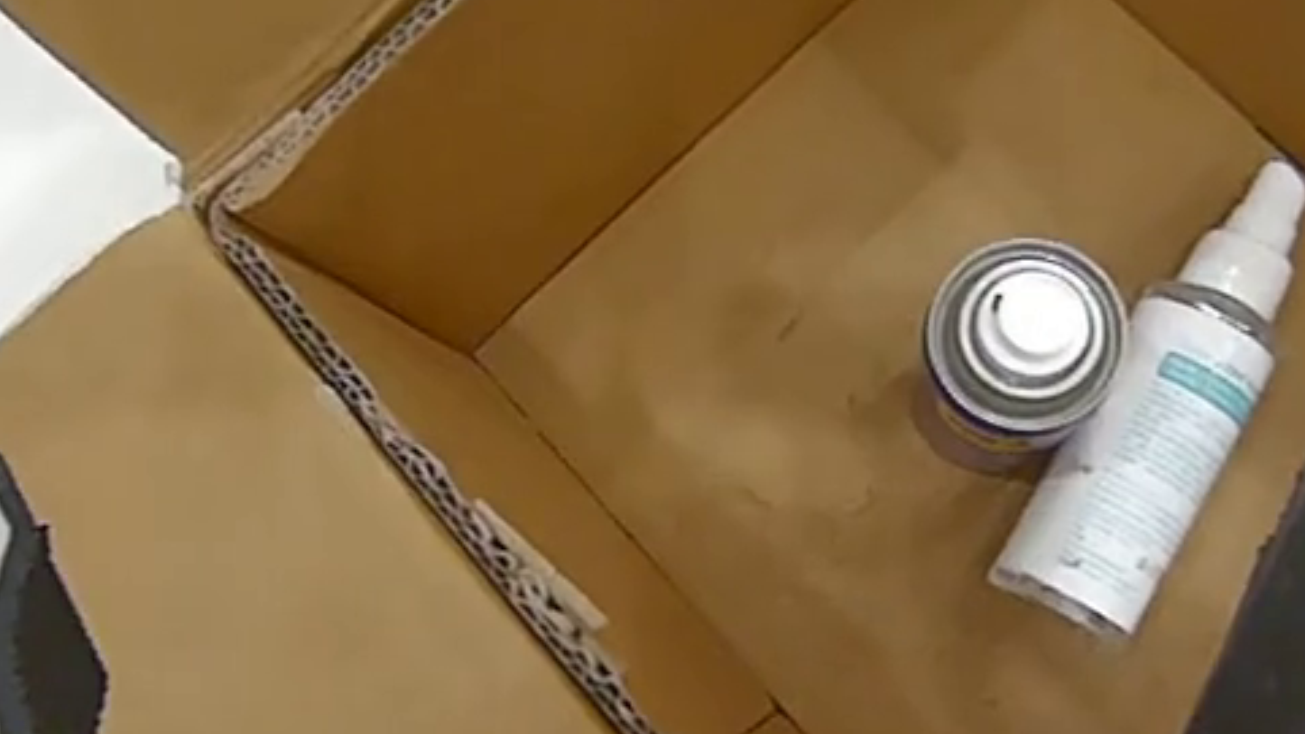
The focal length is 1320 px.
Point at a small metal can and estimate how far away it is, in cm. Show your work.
Position in the image: (1019, 350)
Edge pixels: (930, 312), (1097, 396)
Size in pixels = √((1097 - 930)² + (396 - 312)²) = 187 px
Real size ≈ 4.4 cm
Depth = focal length · real size / size in pixels = 1320 · 4.4 / 187 = 31.1 cm
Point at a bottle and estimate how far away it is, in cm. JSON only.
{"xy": [1092, 548], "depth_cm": 32.0}
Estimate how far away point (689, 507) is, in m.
0.39
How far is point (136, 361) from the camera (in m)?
0.26
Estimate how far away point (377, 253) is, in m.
0.33
